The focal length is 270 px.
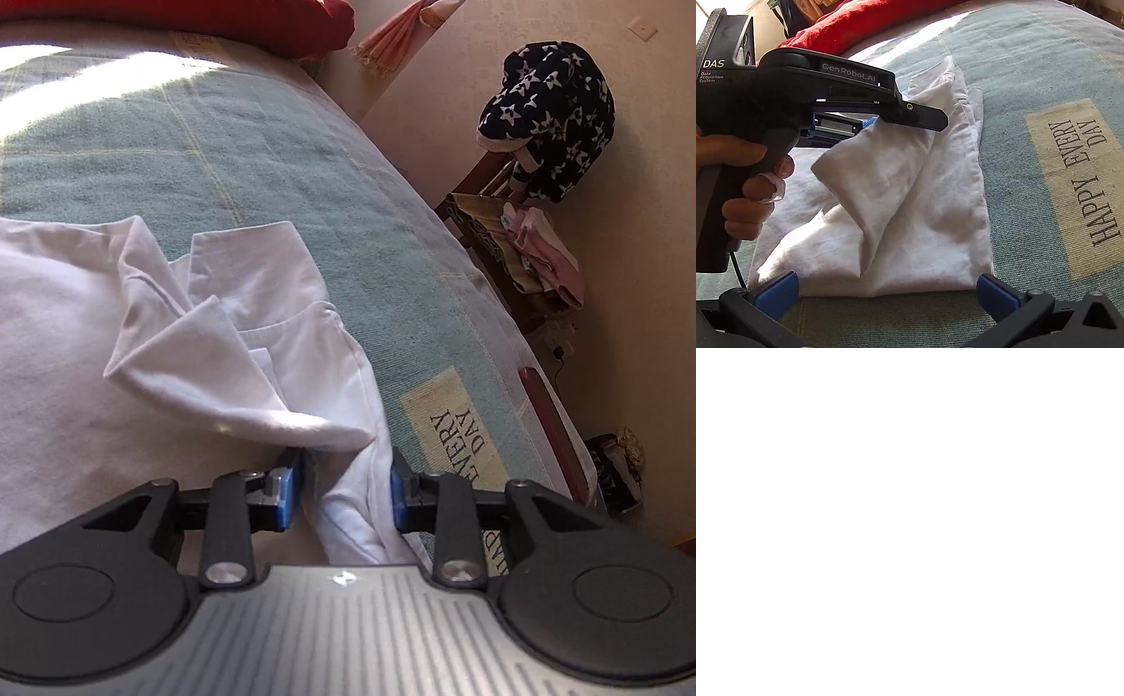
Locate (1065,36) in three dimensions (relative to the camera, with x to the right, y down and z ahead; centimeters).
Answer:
(23.5, -21.4, 33.2)

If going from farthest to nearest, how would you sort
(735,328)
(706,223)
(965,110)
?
(965,110), (706,223), (735,328)

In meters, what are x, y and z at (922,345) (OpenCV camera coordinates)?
(0.010, 0.107, 0.150)

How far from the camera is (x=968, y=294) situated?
0.162m

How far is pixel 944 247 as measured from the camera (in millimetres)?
175

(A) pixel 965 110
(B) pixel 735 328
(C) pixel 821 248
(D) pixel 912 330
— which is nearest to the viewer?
(B) pixel 735 328

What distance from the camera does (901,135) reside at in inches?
8.13

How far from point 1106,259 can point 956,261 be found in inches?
3.97

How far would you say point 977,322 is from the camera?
14.8 centimetres

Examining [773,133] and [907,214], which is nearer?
[773,133]

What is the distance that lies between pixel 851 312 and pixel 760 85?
16.7cm

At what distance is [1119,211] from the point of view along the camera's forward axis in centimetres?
15.1

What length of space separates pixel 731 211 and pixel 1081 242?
22.2 centimetres

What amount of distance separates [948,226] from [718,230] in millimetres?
152

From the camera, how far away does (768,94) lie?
5.57 inches

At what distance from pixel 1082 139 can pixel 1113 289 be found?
0.126m

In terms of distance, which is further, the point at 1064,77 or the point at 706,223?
the point at 1064,77

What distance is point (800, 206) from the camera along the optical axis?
0.249 m

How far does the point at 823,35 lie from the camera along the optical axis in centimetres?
68.7

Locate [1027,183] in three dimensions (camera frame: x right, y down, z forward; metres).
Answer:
(0.090, 0.005, 0.199)

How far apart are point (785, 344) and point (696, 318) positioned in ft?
0.097

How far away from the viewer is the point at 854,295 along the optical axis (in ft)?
0.607
